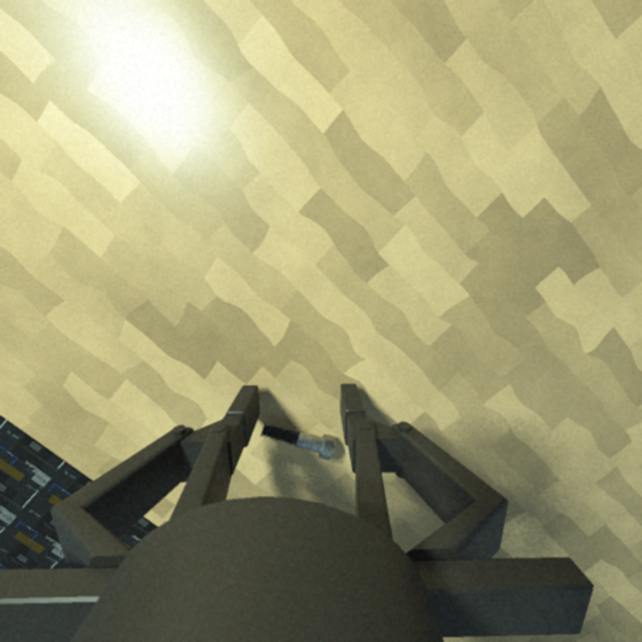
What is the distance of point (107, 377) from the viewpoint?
0.142 m

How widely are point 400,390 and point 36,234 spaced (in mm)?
201

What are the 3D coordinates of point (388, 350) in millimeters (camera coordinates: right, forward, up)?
(36, 140, -16)

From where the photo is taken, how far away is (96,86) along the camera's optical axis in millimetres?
114

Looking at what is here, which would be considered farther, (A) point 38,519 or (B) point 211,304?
(A) point 38,519

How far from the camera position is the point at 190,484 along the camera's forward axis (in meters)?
0.073

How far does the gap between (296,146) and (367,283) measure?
7.2 centimetres

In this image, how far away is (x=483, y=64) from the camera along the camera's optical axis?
113 mm

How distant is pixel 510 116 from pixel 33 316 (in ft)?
0.829

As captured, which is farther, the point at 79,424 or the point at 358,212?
the point at 79,424

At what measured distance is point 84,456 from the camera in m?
0.152

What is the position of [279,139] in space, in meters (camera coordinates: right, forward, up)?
(-0.019, 0.119, 0.083)

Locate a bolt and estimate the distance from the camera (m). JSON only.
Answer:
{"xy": [302, 440], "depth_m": 0.140}

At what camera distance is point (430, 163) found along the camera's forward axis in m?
0.121

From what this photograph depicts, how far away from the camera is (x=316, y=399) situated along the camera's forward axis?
0.476 ft

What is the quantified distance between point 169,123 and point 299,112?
2.33 inches

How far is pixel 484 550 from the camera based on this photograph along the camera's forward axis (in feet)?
0.218

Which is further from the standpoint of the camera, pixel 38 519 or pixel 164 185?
pixel 38 519
